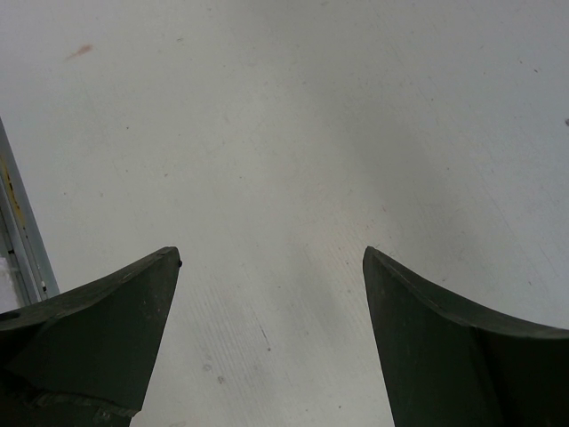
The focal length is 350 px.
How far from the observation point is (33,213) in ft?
1.109

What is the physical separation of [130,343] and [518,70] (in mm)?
381

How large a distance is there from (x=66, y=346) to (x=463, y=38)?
0.390 meters

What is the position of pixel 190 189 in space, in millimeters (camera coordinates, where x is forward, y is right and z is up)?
(325, -88, 28)

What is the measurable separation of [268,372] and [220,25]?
33.7cm

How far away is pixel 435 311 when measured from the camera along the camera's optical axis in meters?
0.083

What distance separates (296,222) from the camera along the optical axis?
0.311 m

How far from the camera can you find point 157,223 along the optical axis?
322 millimetres

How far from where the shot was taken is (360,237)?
0.996 feet

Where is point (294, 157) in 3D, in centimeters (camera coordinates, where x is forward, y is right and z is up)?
(32.2, 0.9, 5.6)

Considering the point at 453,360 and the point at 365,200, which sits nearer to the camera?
the point at 453,360

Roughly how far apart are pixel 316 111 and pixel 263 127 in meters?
0.053

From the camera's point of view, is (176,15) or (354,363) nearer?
(354,363)

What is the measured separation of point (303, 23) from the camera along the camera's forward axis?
0.347 meters

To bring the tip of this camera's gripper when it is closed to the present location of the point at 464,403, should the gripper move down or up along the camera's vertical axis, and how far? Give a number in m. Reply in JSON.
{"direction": "down", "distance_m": 0.021}

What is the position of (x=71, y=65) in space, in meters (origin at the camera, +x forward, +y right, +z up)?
(0.362, -0.224, 0.161)

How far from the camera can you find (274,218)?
0.314 m

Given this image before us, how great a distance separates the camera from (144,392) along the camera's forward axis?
0.117 m

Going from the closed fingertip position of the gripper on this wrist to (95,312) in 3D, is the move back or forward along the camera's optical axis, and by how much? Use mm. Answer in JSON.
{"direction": "back", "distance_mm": 64}

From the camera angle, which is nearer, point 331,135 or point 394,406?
point 394,406

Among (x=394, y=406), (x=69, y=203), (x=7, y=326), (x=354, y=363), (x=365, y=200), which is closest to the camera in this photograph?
(x=7, y=326)

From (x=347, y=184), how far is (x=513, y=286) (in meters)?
0.161

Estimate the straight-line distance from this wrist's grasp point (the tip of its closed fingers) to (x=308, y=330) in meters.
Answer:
0.166

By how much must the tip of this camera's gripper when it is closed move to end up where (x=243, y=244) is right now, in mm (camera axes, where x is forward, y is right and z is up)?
(162, -31, -6)

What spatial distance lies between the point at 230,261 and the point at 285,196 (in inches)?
3.00

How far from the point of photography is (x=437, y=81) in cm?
32.3

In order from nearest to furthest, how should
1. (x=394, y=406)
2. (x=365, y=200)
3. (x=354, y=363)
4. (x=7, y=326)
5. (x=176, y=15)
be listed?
(x=7, y=326) < (x=394, y=406) < (x=354, y=363) < (x=365, y=200) < (x=176, y=15)
